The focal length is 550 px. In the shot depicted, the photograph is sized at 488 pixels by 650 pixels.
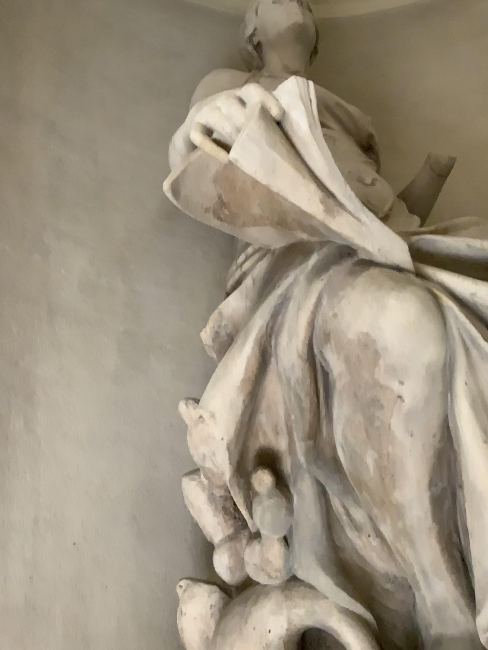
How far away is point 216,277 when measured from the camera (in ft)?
8.24

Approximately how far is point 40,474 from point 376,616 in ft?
3.47

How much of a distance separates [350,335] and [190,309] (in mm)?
1309

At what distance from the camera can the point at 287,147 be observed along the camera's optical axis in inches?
46.1

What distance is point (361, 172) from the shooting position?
6.58 ft

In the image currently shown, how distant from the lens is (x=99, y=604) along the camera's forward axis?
1.68 meters

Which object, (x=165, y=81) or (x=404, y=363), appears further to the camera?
(x=165, y=81)

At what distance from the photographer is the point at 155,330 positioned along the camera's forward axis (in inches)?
87.4

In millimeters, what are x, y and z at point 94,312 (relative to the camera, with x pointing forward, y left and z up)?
(2078, 573, 42)

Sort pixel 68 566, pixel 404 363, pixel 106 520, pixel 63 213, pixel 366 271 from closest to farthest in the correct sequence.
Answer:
1. pixel 404 363
2. pixel 366 271
3. pixel 68 566
4. pixel 106 520
5. pixel 63 213

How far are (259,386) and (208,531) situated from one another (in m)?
0.45

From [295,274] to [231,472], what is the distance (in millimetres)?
513

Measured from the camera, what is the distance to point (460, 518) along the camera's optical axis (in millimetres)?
1333

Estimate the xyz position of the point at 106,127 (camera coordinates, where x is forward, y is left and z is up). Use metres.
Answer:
(2.50, 0.63, 0.90)

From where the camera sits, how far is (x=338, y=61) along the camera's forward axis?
3406 millimetres

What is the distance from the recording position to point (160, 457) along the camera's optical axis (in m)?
2.01

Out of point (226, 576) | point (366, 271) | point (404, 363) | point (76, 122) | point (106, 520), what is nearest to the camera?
point (404, 363)

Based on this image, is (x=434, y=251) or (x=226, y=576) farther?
(x=226, y=576)

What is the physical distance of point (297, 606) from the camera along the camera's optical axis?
134 centimetres

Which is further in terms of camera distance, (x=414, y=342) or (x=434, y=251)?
(x=434, y=251)

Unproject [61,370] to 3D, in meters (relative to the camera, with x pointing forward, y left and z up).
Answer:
(1.89, 0.64, -0.16)

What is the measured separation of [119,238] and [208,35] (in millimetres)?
1627

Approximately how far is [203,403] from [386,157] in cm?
227
